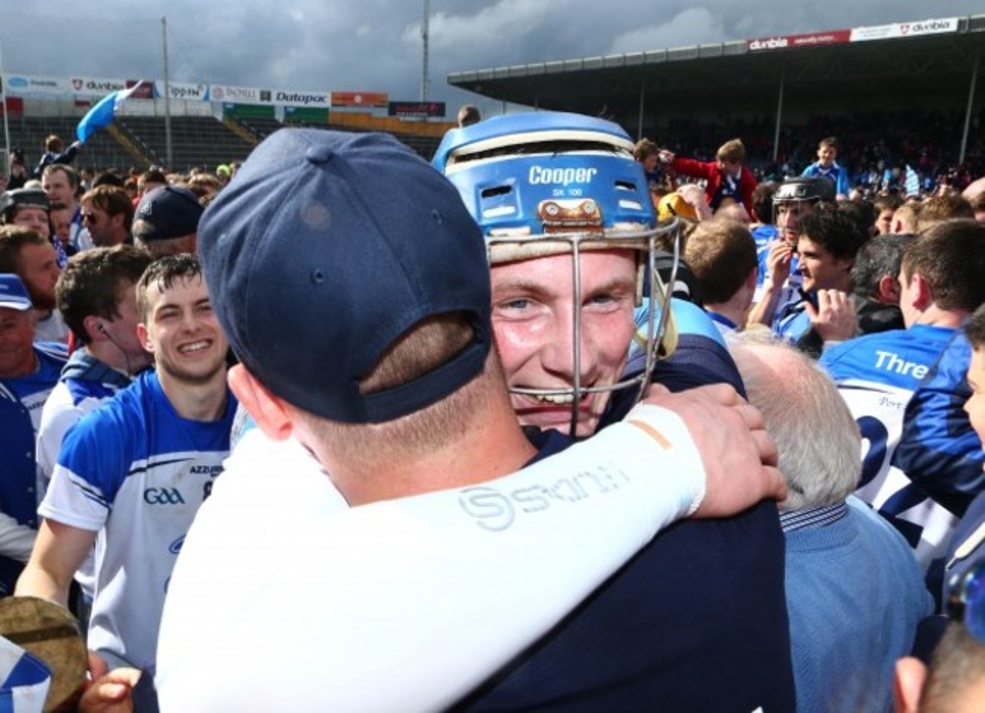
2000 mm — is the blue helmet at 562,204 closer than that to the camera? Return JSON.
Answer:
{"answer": true}
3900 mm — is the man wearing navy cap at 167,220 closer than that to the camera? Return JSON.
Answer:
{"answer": true}
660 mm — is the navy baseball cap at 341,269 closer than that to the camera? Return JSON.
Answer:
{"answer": false}
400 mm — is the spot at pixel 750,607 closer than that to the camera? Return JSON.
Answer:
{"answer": false}
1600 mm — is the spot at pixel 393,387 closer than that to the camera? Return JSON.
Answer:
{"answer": true}
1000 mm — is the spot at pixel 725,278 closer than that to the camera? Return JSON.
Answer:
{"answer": false}
